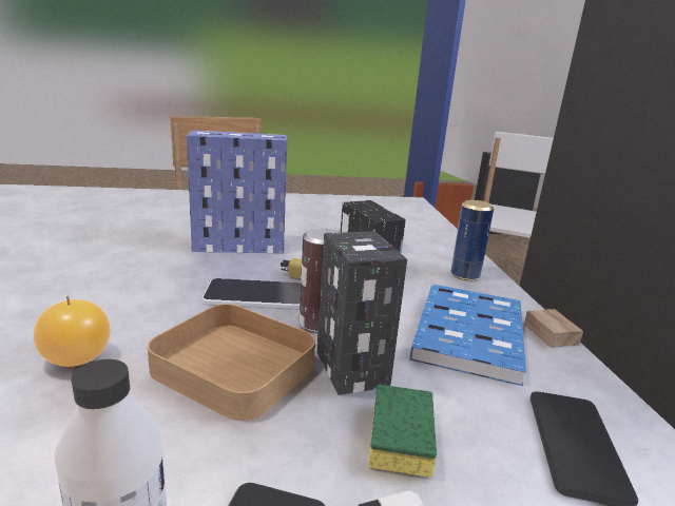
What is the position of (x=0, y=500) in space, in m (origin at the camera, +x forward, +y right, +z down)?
(0.388, -0.269, 0.198)

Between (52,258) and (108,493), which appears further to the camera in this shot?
(52,258)

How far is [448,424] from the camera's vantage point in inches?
19.94

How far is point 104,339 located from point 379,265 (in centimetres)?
32.3

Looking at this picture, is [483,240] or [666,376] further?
[666,376]

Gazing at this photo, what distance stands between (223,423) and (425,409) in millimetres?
202

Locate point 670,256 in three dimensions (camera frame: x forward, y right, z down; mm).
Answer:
(964, 661, 7)

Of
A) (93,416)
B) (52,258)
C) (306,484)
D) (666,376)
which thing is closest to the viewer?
(93,416)

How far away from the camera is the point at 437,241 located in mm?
1028

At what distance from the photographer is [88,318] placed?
533 mm

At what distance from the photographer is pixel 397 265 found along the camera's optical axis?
0.496 m

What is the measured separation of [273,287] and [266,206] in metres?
0.181

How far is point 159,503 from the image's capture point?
31.4 cm

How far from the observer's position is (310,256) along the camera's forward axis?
61.6 cm

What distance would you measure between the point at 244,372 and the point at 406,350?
8.28 inches

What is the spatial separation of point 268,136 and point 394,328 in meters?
0.473

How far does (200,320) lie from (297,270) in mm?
217

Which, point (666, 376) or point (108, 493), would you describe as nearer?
point (108, 493)

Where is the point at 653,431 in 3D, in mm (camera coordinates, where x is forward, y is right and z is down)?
(518, 337, 191)

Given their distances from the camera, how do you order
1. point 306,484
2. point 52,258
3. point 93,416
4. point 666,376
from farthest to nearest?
point 666,376, point 52,258, point 306,484, point 93,416

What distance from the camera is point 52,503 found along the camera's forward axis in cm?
38.8

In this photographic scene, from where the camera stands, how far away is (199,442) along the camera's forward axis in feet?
1.508

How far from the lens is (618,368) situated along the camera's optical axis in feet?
3.609
